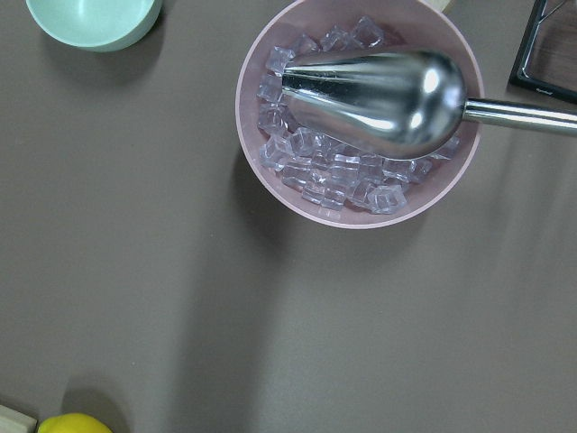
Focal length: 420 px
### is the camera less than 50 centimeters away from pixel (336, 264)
yes

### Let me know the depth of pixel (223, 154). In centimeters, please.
43.6 centimeters

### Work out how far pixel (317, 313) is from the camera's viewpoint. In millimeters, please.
427 millimeters

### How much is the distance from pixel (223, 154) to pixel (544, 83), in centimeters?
33.1 centimeters

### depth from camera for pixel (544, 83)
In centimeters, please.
41.4 centimeters

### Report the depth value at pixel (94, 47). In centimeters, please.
40.0 centimeters

